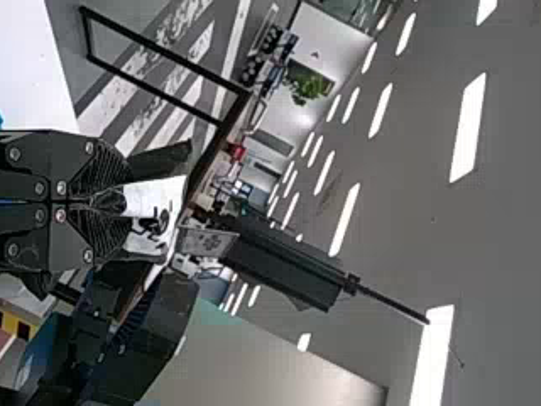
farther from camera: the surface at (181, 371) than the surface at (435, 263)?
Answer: No.
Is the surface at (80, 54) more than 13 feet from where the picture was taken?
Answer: No.
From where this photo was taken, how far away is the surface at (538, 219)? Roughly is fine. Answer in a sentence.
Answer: That's 8 feet.
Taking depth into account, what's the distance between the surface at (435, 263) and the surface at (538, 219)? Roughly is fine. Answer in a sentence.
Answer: It's about 3 feet.
